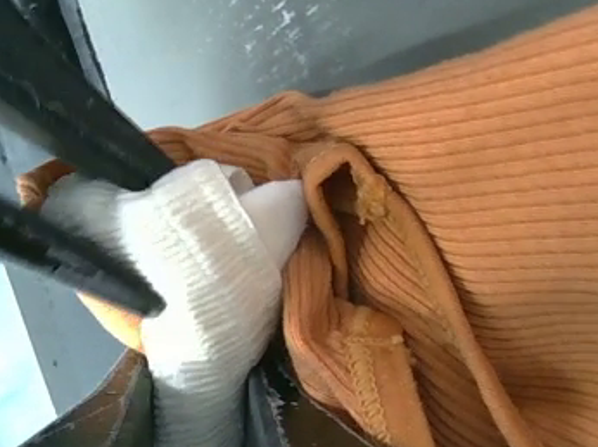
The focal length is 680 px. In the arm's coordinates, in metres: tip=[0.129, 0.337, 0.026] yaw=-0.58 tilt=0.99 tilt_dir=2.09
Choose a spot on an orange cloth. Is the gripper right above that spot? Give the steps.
Orange cloth: at (529, 277)
Going straight down, the gripper lands at: (260, 329)
Offset right in the image: about 0.065 m
Offset up in the image: about 0.049 m
Image right, in the arm's axes = (cos(yaw), sin(yaw)) = (cos(-0.58), sin(-0.58)) = (0.836, -0.548)
Image up, in the arm's axes = (-sin(yaw), cos(yaw)) = (0.548, 0.836)
Move = offset right * image right + offset up * image up = 0.065 * (0.836, -0.548) + 0.049 * (0.548, 0.836) = (0.081, 0.005) m
New position = tip + move = (0.129, 0.337) + (0.081, 0.005) = (0.210, 0.342) m
Length of the move = sqrt(0.081^2 + 0.005^2) = 0.081 m
Lined up (within 0.02 m)? 0.081 >= 0.02, so no
